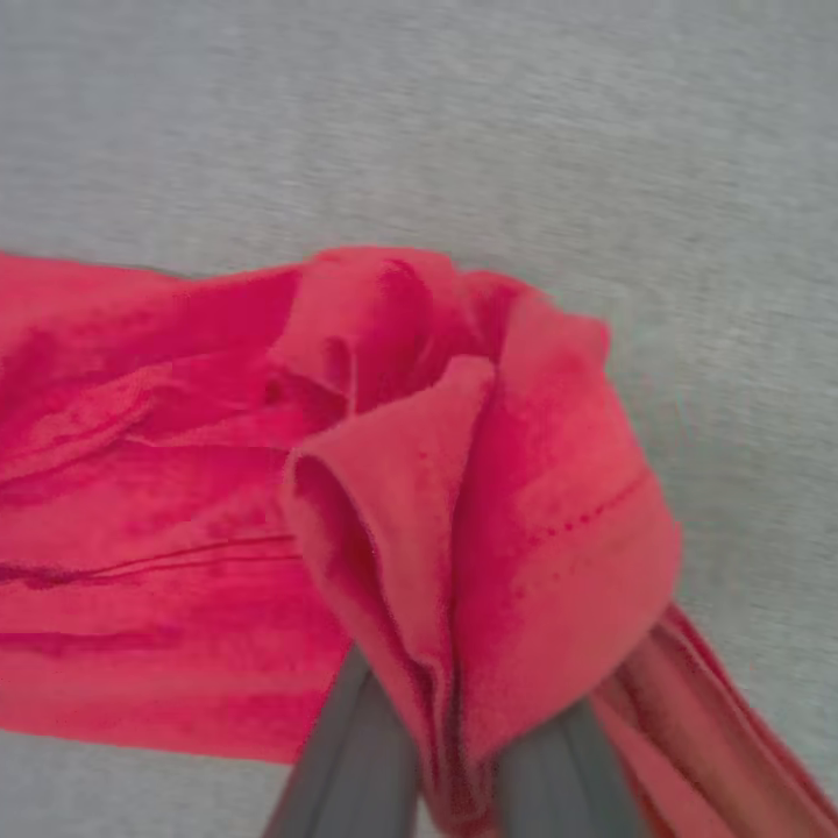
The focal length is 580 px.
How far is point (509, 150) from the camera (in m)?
0.171
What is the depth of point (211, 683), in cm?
14.7
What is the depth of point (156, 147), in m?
0.174
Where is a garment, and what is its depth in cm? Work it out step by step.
Pixel: (92, 484)
Opposite edges: (264, 758), (292, 265)
Size in the image = sqrt((292 - 264)^2 + (758 - 265)^2) = 494 px
Actual size ≈ 12.9 cm
Depth = focal length * actual size / size in the image = 580 * 12.9 / 494 = 15.1 cm
